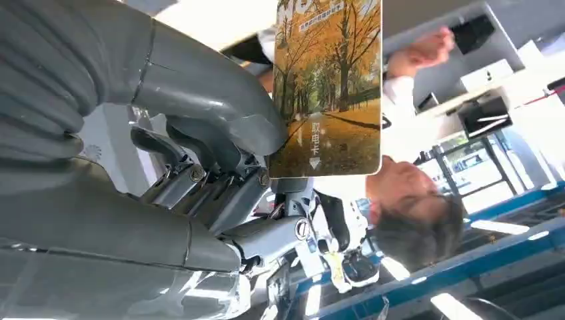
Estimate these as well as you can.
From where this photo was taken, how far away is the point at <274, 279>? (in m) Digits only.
4.51
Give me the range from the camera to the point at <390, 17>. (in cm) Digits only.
24
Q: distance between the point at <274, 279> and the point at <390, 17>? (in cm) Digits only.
470
